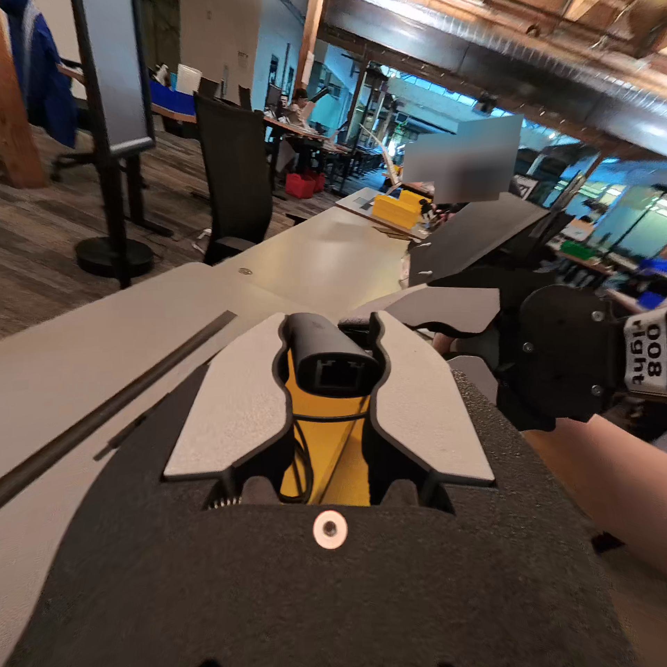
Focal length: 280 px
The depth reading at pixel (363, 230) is 1.4m.
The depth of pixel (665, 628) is 1.0m.
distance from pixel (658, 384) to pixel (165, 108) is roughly 2.3m
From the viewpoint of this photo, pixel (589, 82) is 4.0m away.
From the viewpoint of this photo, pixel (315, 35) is 4.7m away.
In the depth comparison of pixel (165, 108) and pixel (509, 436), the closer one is pixel (509, 436).
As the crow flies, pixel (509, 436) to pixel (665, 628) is 1.8m.
